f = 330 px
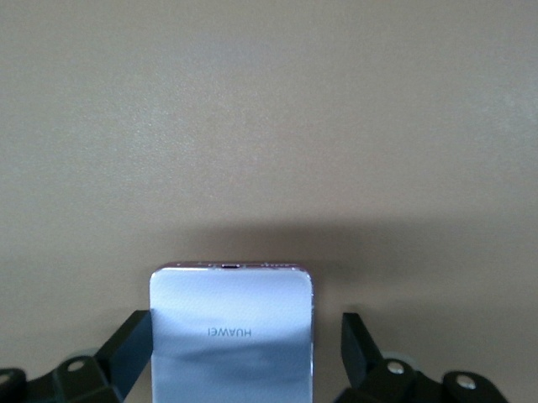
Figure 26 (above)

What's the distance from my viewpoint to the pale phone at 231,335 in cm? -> 15
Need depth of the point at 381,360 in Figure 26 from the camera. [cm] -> 11
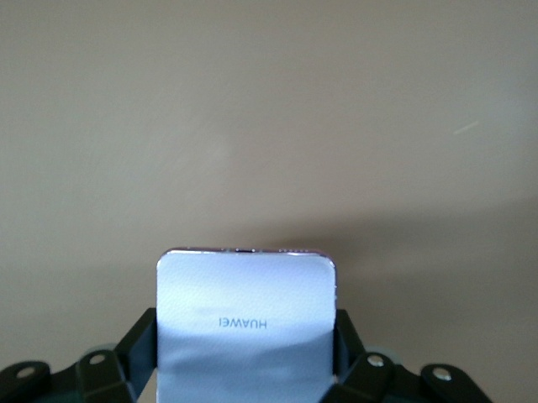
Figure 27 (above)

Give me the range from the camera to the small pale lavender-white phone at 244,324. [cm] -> 13
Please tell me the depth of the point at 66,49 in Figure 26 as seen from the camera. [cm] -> 16
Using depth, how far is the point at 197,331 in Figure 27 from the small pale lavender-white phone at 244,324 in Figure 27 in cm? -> 2
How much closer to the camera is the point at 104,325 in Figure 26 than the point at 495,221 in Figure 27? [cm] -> 10
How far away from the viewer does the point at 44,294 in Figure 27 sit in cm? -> 27
